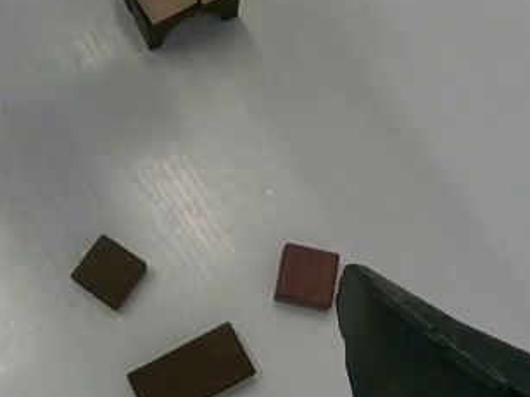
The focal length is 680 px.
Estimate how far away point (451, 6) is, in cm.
41.7
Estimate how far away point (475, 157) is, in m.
0.386
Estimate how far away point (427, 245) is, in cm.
37.2
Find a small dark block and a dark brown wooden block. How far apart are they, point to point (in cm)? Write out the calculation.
Small dark block: pixel (308, 270), depth ≈ 35.7 cm
Dark brown wooden block: pixel (208, 365), depth ≈ 34.4 cm
Difference across the image ≈ 7.1 cm
Depth difference = 35.7 - 34.4 = 1.3 cm
Straight-line distance = sqrt(difference across the image^2 + depth difference^2) = sqrt(7.1^2 + 1.3^2) = 7.2 cm
